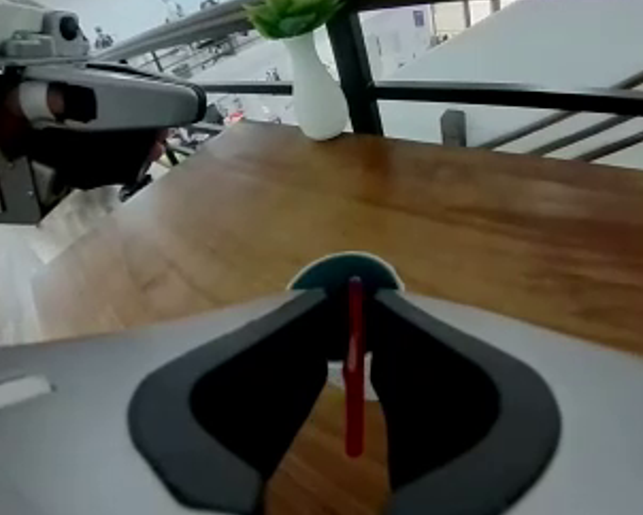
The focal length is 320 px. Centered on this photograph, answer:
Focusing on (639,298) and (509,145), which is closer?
(639,298)

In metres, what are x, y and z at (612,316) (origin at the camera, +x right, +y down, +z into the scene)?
(0.262, 0.077, 0.247)

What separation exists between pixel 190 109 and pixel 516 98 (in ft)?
1.609

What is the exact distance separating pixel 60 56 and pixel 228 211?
1.219 feet

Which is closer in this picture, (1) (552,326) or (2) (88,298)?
(1) (552,326)

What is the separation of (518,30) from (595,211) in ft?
5.740

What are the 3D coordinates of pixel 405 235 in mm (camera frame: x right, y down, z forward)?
(102, -24, 393)

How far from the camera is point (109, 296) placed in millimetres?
484

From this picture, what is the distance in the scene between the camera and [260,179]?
1.842ft

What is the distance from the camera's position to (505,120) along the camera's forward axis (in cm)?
172.1

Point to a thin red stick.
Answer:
(356, 381)

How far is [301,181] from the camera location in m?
0.523

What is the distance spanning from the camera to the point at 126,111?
6.33 inches

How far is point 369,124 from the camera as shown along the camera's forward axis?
0.634 meters

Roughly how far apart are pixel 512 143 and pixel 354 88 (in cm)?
171.2

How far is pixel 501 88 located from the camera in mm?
425

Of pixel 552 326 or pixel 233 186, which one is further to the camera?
pixel 233 186

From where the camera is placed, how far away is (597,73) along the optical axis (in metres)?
1.193
